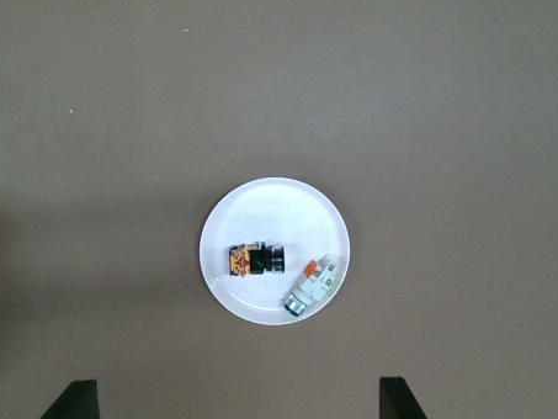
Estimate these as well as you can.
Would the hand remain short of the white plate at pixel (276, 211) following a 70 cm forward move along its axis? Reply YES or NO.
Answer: NO
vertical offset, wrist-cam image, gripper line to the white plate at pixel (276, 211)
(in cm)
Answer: 1.3 up
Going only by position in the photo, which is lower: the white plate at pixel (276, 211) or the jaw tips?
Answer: the jaw tips
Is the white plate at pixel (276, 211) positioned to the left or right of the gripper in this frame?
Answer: right
